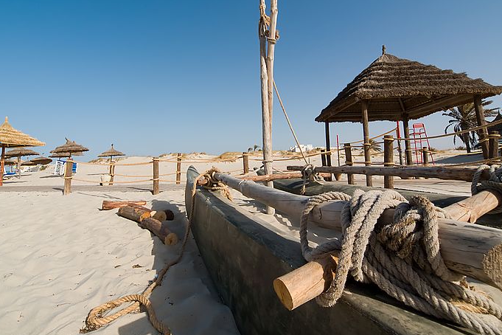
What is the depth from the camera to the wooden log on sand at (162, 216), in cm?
411.7
